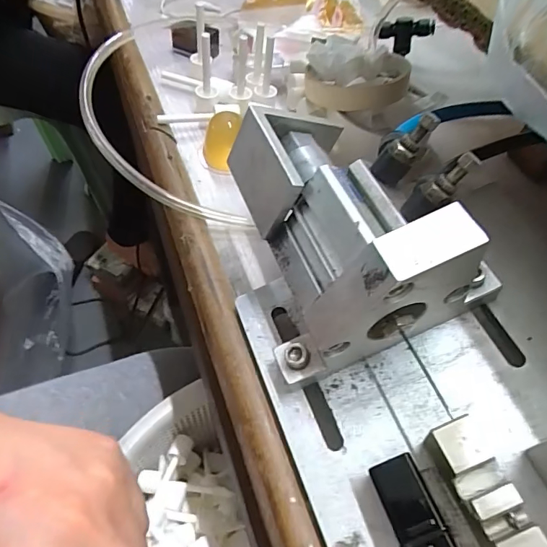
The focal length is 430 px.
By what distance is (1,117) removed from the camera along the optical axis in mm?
803

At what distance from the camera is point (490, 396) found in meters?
0.190

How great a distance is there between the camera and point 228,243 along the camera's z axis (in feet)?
0.935

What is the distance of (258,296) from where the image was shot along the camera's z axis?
0.240 meters

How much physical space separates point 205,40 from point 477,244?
0.261 meters

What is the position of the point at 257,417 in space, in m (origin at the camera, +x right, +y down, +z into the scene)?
(-0.008, 0.071, 0.212)

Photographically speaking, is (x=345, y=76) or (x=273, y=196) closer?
(x=273, y=196)

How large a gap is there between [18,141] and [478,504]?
5.257 feet

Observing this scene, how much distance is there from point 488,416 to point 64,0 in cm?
92.1

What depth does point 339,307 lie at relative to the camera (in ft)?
0.578

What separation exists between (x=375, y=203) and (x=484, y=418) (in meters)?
0.104

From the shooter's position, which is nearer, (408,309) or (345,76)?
(408,309)

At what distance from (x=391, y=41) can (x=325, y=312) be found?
1.165ft

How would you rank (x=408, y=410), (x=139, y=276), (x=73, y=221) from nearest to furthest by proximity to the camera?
(x=408, y=410)
(x=139, y=276)
(x=73, y=221)

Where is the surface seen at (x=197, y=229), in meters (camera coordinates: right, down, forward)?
(-0.049, -0.028, 0.280)

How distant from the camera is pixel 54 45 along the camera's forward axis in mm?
751

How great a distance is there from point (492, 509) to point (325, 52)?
323 mm

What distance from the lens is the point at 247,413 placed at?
21.5 cm

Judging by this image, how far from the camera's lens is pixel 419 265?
0.502 ft

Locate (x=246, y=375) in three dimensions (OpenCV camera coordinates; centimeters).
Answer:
(-1.4, 5.3, 22.4)

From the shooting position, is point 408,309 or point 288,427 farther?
point 288,427

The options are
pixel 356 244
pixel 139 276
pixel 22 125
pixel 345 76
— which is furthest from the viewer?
pixel 22 125

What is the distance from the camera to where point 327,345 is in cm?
18.2
